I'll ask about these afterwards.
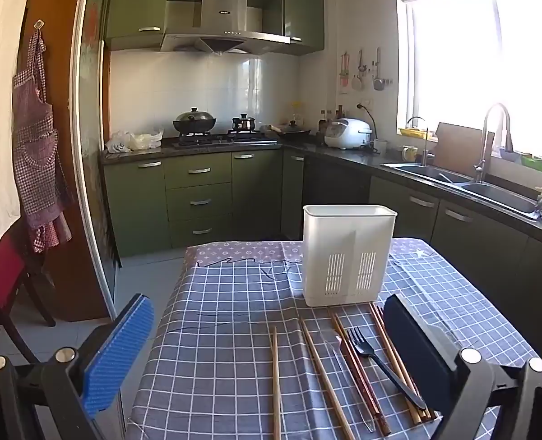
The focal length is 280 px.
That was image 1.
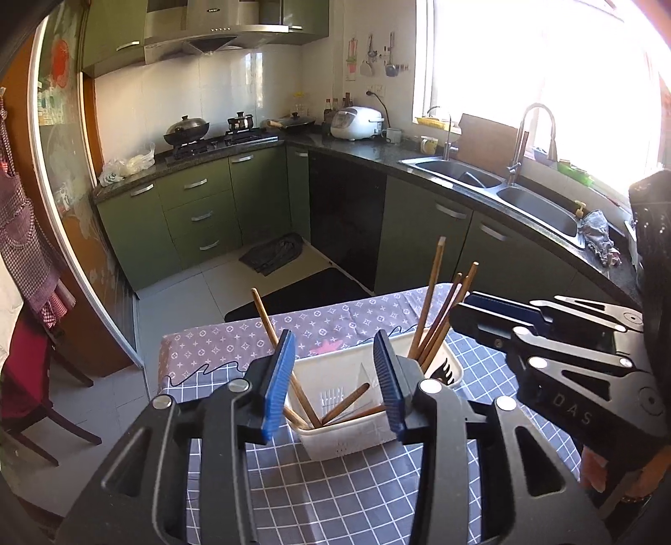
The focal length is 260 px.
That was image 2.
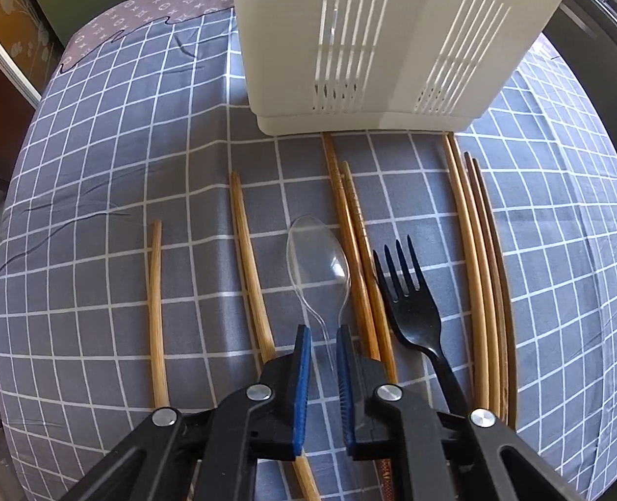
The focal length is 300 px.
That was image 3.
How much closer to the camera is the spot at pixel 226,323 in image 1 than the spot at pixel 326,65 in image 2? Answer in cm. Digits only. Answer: 111.6
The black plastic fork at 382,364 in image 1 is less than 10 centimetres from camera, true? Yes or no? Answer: No
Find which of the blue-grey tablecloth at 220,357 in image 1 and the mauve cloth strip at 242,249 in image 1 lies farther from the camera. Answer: mauve cloth strip
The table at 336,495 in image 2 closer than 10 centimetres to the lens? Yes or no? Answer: No
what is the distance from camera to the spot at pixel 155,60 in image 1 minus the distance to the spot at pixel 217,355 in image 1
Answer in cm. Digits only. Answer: 148.5
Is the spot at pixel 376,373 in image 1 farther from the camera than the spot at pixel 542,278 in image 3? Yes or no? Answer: Yes
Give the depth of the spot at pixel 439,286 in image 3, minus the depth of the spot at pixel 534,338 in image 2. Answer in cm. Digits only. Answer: 5.2
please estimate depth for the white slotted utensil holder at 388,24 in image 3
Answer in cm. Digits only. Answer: 8.4
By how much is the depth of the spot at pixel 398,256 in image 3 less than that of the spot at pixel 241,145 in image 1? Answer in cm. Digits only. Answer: 171.2
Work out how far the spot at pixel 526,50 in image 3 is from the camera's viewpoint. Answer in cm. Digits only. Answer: 8.6
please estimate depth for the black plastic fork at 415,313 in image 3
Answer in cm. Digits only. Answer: 13.7
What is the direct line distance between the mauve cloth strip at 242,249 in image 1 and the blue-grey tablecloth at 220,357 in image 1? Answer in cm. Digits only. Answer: 31.6
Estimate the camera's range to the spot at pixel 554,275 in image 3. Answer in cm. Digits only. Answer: 14.9
